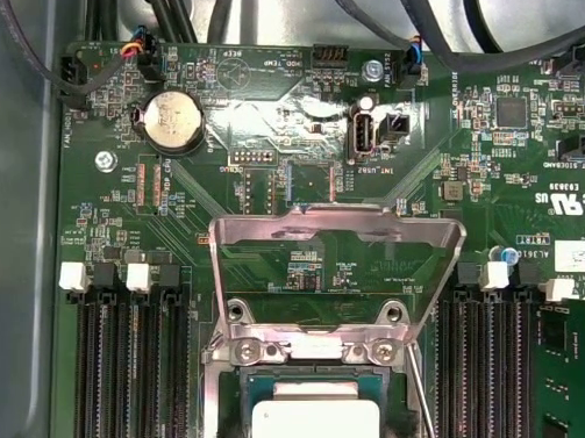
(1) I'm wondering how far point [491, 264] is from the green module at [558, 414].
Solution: ~0.053 metres
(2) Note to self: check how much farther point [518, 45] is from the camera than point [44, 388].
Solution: ~0.039 metres
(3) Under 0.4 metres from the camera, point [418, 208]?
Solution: yes
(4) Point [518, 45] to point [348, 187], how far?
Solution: ~0.095 metres
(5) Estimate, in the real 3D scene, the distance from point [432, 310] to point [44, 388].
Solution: ~0.136 metres
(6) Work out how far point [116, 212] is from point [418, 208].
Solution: ~0.108 metres
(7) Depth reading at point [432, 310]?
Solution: ~0.163 metres
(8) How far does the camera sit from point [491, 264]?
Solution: ~0.148 metres
